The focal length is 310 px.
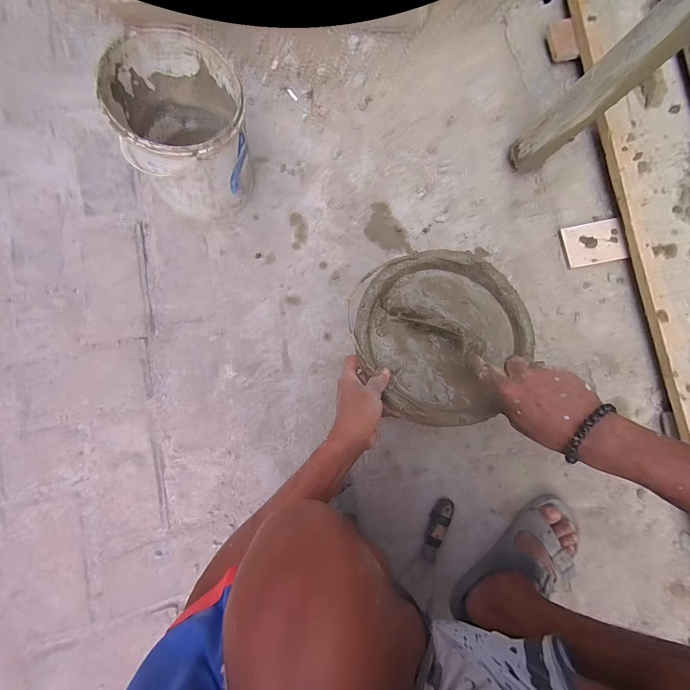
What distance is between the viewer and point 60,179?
533 millimetres

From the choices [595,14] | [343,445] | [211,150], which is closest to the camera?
[343,445]

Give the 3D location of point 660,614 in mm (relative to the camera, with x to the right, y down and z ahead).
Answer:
(524, 447, 515)

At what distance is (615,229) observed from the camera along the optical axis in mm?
549

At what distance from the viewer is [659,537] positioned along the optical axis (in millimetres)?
524

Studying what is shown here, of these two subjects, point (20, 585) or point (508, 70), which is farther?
point (508, 70)

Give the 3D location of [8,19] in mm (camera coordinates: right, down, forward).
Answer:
(-603, -583, 562)

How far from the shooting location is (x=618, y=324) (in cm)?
54.8

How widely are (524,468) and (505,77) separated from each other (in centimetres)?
73.4

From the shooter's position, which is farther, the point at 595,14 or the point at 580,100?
the point at 595,14

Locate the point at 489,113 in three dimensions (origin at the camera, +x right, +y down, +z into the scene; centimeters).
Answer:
(28.1, -44.8, 60.7)

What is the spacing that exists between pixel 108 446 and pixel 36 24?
757 mm

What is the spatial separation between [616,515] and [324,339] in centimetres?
58.7

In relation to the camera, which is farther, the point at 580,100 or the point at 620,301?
the point at 620,301

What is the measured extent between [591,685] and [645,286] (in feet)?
1.799

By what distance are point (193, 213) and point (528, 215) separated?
61.0 centimetres

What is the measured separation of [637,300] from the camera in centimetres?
53.5

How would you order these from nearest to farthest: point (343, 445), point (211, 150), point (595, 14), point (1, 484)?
point (343, 445) < point (211, 150) < point (1, 484) < point (595, 14)

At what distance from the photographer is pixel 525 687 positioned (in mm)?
343

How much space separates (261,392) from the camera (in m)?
0.549

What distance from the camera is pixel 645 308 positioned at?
523mm

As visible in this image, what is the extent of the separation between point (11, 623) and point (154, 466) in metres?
0.273

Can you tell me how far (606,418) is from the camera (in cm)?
28.9
